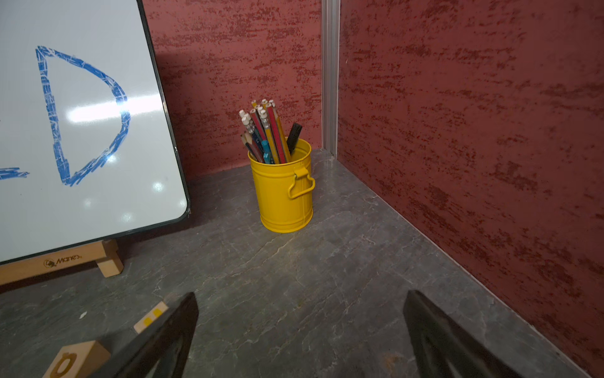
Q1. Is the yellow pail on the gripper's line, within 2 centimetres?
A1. no

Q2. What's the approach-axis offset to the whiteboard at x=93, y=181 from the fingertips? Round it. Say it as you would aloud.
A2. eighteen centimetres

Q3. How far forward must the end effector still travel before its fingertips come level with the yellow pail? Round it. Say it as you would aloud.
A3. twenty centimetres

